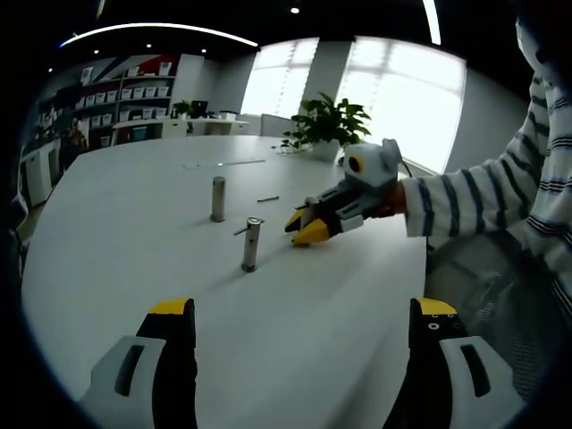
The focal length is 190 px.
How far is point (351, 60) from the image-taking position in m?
2.051

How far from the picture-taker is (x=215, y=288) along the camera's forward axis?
167mm

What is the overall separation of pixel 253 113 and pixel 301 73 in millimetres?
1463

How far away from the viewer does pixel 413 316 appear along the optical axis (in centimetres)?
8.3

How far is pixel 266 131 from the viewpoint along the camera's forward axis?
1.634 meters

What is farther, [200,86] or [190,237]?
[200,86]

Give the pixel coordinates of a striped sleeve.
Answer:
(474,191)

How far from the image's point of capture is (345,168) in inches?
10.91

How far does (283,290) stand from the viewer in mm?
189

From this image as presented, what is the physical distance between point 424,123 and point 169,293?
8.864 feet

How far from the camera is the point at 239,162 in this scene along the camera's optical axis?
56.4 cm

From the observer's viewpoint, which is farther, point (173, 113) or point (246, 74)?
point (246, 74)

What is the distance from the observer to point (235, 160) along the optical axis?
574 millimetres

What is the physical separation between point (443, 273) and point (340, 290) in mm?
238

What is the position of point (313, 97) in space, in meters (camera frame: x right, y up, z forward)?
(0.223, 1.979, 2.629)

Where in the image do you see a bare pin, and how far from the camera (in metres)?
(216, 199), 0.249 metres

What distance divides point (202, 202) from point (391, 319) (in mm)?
335

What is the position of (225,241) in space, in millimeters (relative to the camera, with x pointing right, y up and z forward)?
(-96, -30, 232)
